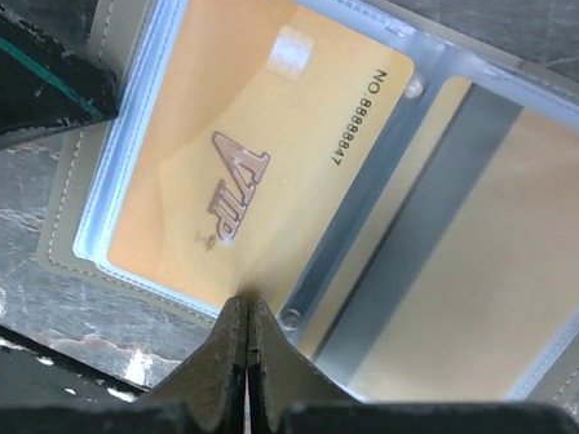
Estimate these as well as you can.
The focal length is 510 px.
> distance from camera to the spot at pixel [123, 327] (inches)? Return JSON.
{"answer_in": 6}
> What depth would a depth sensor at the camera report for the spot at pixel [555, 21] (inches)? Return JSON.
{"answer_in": 5}
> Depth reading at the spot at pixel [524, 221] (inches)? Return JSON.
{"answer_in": 5}
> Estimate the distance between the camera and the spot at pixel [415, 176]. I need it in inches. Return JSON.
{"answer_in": 5}
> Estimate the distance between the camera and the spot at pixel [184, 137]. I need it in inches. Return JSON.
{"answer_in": 5}
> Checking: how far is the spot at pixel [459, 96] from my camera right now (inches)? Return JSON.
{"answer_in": 5}
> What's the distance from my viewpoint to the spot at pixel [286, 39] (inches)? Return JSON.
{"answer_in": 5}
